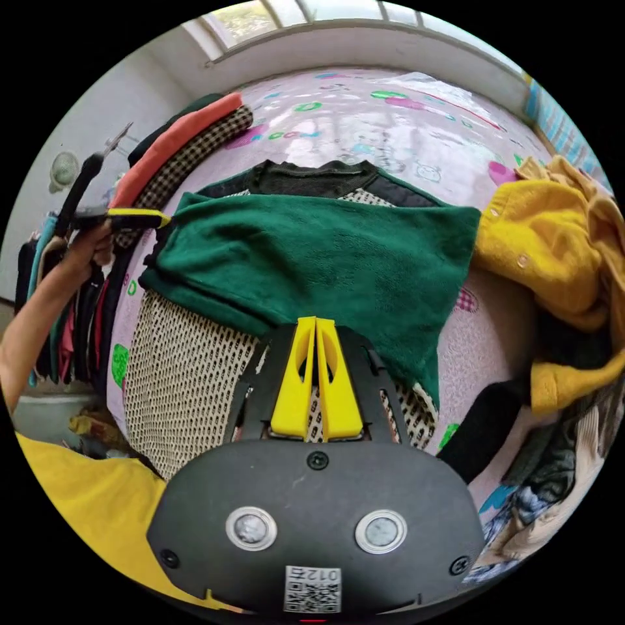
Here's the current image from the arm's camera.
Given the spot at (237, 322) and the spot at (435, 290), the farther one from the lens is the spot at (237, 322).
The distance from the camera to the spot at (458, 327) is 0.194 m.
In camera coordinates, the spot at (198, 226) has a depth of 0.277 m.
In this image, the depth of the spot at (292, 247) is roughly 0.216 m.
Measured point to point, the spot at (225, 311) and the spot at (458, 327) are 0.311 m apart.
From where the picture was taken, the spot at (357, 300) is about 0.194 m away.
